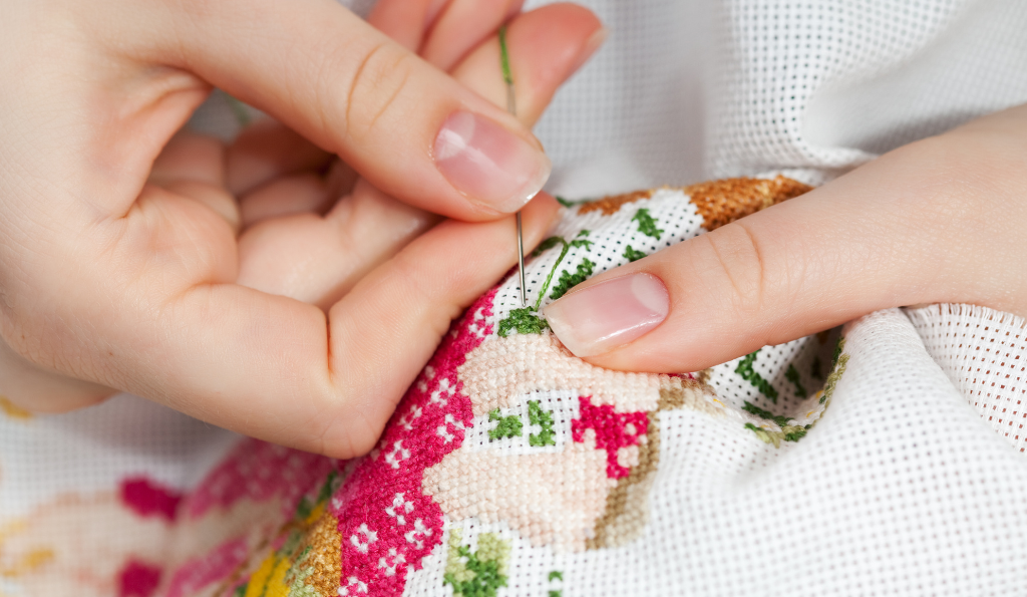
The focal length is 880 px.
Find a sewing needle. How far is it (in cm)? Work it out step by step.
Position in the image: (511, 111)
Edge pixels: (503, 27), (524, 306)
Size in the image = √((524 − 503)² + (306 − 27)²) = 280 px
Real size ≈ 3.7 cm
Depth = focal length × real size ÷ size in the image = 880 × 3.7 ÷ 280 = 11.6 cm
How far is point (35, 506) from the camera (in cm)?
13.4
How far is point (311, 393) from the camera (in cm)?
10.0
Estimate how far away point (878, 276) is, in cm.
9.4
